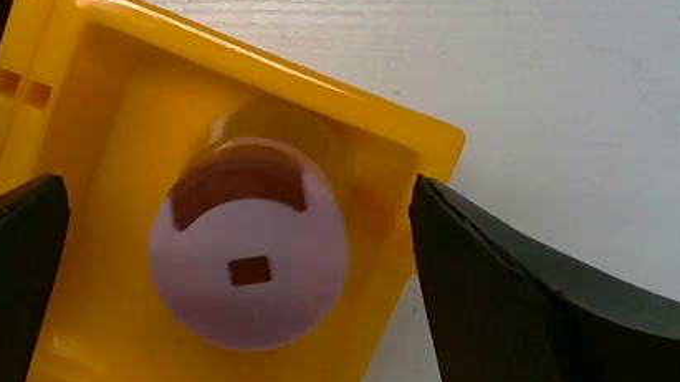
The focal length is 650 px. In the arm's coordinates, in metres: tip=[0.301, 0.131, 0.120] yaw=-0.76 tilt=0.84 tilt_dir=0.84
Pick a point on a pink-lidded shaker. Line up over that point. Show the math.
Pink-lidded shaker: at (249, 247)
Where the gripper would land: (237, 192)
Offset right in the image ≈ 0.003 m
Offset up in the image ≈ -0.012 m
Image right, in the arm's axes = (cos(yaw), sin(yaw)) = (cos(-0.76), sin(-0.76)) = (0.725, -0.689)
Image up, in the arm's axes = (-sin(yaw), cos(yaw)) = (0.689, 0.725)
Move = offset right · image right + offset up · image up = 0.003 · (0.725, -0.689) + (-0.012) · (0.689, 0.725) = (-0.006, -0.011) m
Target = tip + move = (0.301, 0.131) + (-0.006, -0.011) = (0.295, 0.120) m
Length of the move = √((-0.006)² + (-0.011)²) = 0.013 m
Lined up before moving (within 0.02 m)? 0.013 < 0.02, so yes
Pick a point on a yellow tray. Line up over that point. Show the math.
Yellow tray: at (110, 62)
Where the gripper would land: (237, 192)
Offset right in the image ≈ -0.047 m
Offset up in the image ≈ 0.032 m
Image right, in the arm's axes = (cos(yaw), sin(yaw)) = (cos(-0.76), sin(-0.76)) = (0.725, -0.689)
Image up, in the arm's axes = (-sin(yaw), cos(yaw)) = (0.689, 0.725)
Move = offset right · image right + offset up · image up = -0.047 · (0.725, -0.689) + 0.032 · (0.689, 0.725) = (-0.012, 0.056) m
Target = tip + move = (0.301, 0.131) + (-0.012, 0.056) = (0.289, 0.187) m
Length of the move = √((-0.012)² + 0.056²) = 0.057 m
Lined up before moving (within 0.02 m)? 0.057 ≥ 0.02, so no
